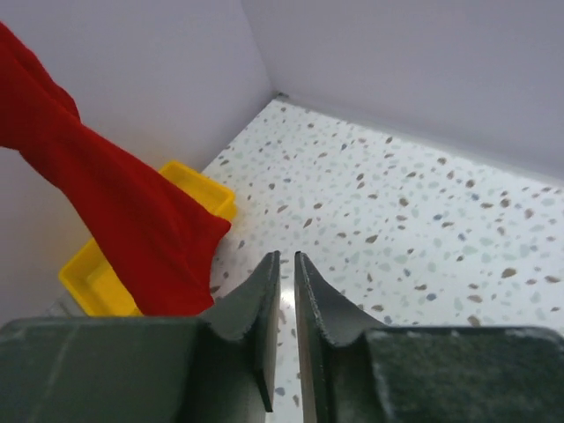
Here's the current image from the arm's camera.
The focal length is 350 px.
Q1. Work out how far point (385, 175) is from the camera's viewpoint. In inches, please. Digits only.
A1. 28.8

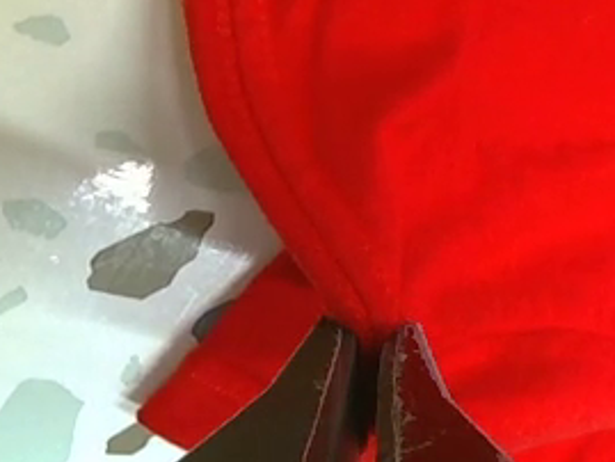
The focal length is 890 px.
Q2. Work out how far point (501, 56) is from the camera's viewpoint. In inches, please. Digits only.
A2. 7.6

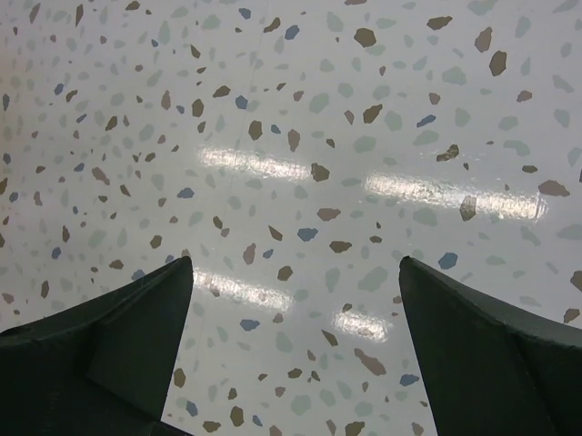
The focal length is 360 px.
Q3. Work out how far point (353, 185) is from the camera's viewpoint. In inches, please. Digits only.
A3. 12.4

